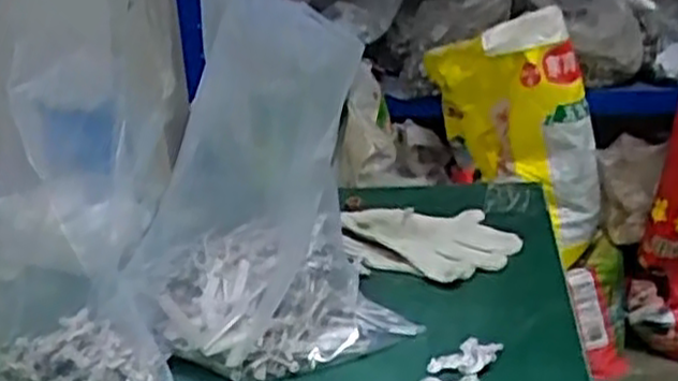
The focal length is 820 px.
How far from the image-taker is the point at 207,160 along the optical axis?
0.74m

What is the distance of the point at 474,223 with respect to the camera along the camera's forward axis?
34.21 inches

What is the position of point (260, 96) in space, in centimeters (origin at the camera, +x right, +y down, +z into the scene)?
(-6.1, -7.3, 63.4)

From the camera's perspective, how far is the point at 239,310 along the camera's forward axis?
68.1cm

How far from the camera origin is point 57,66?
1.62 metres

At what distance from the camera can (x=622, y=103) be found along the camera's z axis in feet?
6.54

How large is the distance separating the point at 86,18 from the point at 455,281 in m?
1.06

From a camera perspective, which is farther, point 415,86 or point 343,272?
point 415,86

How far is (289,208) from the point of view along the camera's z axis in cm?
72.8

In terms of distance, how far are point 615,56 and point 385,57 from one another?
71.0cm

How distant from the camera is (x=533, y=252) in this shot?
2.703ft

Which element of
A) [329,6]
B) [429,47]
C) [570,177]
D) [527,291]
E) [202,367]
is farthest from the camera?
[329,6]

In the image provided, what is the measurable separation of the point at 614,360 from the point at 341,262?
139.5 cm

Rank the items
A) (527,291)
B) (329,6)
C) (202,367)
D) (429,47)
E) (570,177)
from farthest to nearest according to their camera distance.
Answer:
(329,6)
(429,47)
(570,177)
(527,291)
(202,367)

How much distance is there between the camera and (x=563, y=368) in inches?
25.68

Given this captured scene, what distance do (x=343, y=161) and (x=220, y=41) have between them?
4.029ft

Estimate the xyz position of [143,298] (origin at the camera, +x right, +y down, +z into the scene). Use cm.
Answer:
(-16.4, 9.1, 68.1)

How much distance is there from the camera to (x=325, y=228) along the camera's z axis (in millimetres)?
723

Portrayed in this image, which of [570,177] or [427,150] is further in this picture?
[427,150]

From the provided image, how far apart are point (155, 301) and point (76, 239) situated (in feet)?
0.82

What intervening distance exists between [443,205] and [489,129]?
953 mm

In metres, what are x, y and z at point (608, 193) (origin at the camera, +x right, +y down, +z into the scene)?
(0.635, 0.008, 1.954)

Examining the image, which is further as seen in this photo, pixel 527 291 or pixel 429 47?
pixel 429 47
